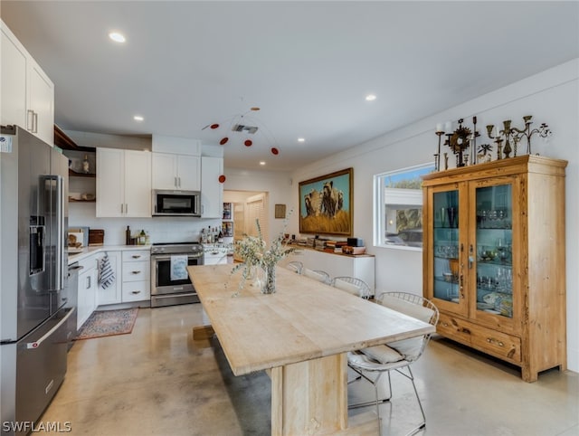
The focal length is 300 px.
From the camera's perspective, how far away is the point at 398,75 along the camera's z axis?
2793mm

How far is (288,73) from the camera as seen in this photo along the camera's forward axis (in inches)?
110

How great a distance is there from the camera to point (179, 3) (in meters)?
1.89

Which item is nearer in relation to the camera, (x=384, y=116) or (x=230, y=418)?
(x=230, y=418)

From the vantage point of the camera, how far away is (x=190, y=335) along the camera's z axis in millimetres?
3424

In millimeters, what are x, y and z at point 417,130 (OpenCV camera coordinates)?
(1756, -1198, 4074)

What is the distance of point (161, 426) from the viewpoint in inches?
74.9

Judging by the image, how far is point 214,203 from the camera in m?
5.24

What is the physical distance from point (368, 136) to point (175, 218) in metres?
3.59

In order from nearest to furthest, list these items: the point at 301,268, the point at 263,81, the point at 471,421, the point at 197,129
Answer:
the point at 471,421, the point at 263,81, the point at 301,268, the point at 197,129

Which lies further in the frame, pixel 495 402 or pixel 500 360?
pixel 500 360

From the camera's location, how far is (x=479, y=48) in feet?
7.79

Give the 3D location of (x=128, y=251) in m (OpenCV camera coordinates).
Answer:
(-2.42, 0.49, 4.44)

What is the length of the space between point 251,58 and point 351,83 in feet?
3.43

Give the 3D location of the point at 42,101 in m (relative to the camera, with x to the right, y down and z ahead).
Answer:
(-1.88, -0.89, 2.27)

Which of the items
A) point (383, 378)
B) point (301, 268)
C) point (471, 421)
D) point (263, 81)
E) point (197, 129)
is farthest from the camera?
point (197, 129)

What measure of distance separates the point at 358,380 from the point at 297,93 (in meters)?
2.84

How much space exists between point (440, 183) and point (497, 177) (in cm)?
60

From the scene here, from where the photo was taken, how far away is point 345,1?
6.13 ft

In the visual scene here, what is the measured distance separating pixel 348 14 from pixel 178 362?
10.3ft

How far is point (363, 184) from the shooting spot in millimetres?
5230

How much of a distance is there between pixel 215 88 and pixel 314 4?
1501 mm

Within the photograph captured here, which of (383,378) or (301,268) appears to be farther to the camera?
(301,268)
